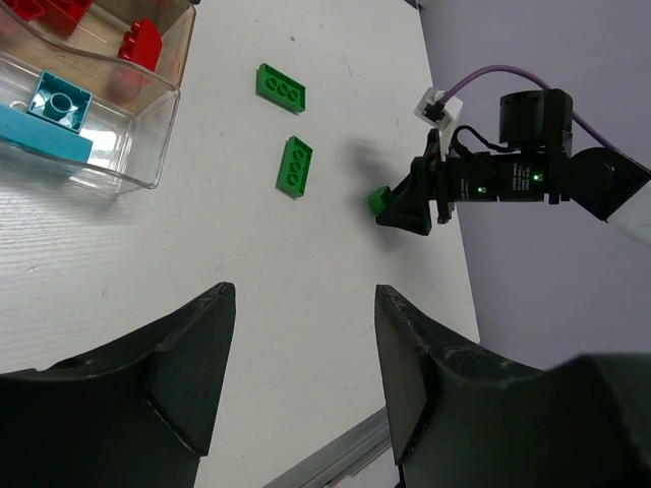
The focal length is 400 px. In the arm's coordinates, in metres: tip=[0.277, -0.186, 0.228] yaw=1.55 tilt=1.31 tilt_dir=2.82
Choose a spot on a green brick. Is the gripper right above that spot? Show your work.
Green brick: at (277, 86)
Going straight down, the gripper lands at: (94, 325)
Offset right in the image ~ 0.143 m
Offset up in the image ~ 0.277 m
Image right, in the arm's axes = (cos(yaw), sin(yaw)) = (cos(1.55), sin(1.55)) = (0.021, 1.000)
Image up, in the arm's axes = (-sin(yaw), cos(yaw)) = (-1.000, 0.021)
Move = offset right * image right + offset up * image up = 0.143 * (0.021, 1.000) + 0.277 * (-1.000, 0.021) = (-0.274, 0.149) m
Goal = tip + move = (0.277, -0.186) + (-0.274, 0.149) = (0.003, -0.037) m
Length of the move = sqrt((-0.274)**2 + 0.149**2) = 0.312 m
Lined up (within 0.02 m)? 0.312 >= 0.02, so no
